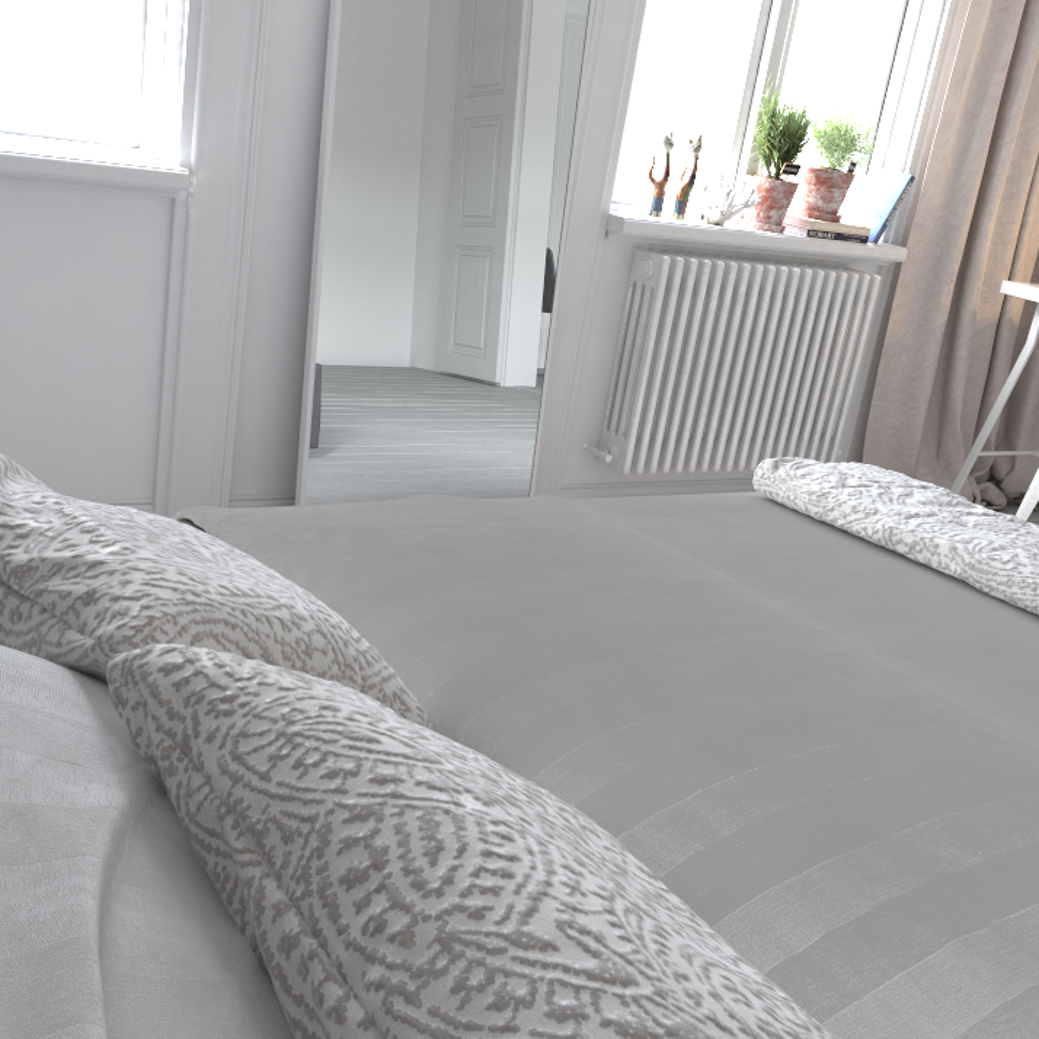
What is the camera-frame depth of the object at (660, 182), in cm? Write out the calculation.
Edges: (669, 133), (652, 217)
Physical size parallel to the image plane: about 22.6 cm
Apparent size = sqrt((669 - 652)^2 + (217 - 133)^2) = 86 px
Focal length: about 1290 px
Distance = focal length * physical size / apparent size = 1290 * 22.6 / 86 = 339.0 cm
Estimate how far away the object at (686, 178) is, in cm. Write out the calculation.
Edges: (700, 135), (677, 220)
Physical size parallel to the image plane: about 23.3 cm
Apparent size = sqrt((700 - 677)^2 + (220 - 135)^2) = 88 px
Distance = focal length * physical size / apparent size = 1290 * 23.3 / 88 = 341.6 cm
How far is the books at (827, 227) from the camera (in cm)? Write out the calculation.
Edges: (785, 224), (869, 235)
Physical size parallel to the image plane: about 24.8 cm
Apparent size = sqrt((869 - 785)^2 + (235 - 224)^2) = 85 px
Distance = focal length * physical size / apparent size = 1290 * 24.8 / 85 = 376.4 cm
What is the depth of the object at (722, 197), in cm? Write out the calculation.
Edges: (676, 199), (757, 202)
Physical size parallel to the image plane: about 22.1 cm
Apparent size = sqrt((757 - 676)^2 + (202 - 199)^2) = 81 px
Distance = focal length * physical size / apparent size = 1290 * 22.1 / 81 = 352.0 cm
